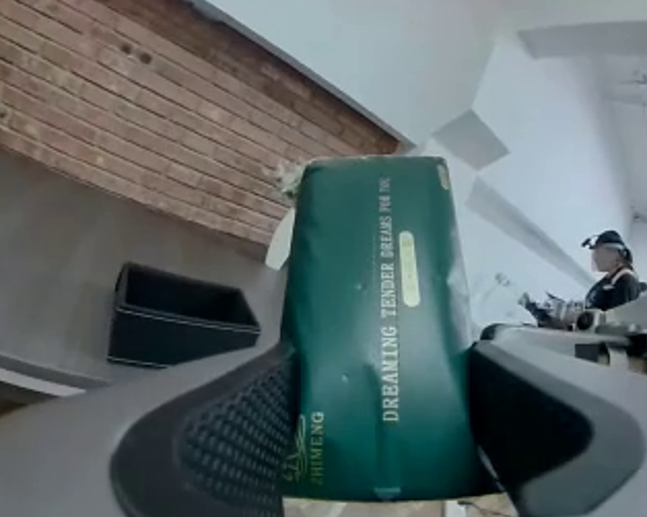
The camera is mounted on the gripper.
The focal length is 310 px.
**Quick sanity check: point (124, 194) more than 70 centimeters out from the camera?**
Yes

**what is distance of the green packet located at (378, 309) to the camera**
9.2 centimeters

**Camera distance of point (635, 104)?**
163.7 centimeters

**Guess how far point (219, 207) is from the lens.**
107.9 centimeters

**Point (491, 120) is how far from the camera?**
104.6 centimeters

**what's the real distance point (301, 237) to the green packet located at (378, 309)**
3.3 centimeters

